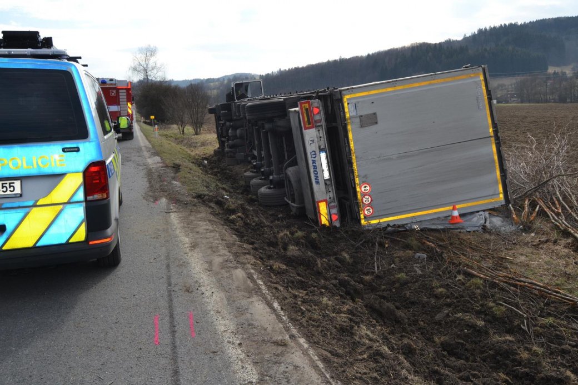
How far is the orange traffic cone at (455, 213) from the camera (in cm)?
679.3
